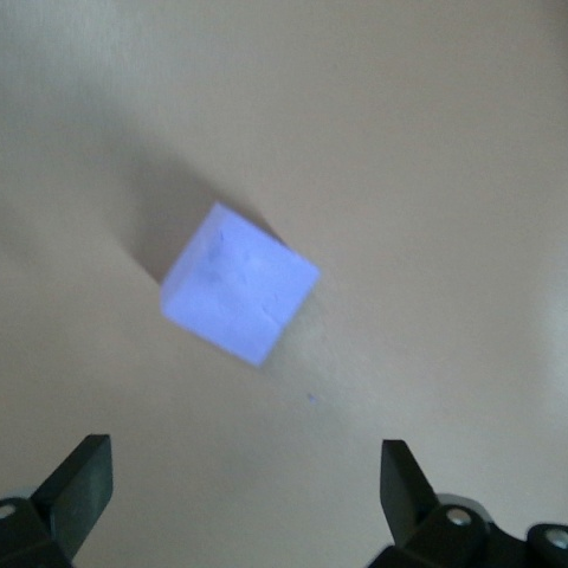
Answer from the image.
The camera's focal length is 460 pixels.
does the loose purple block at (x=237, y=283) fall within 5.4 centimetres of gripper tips no
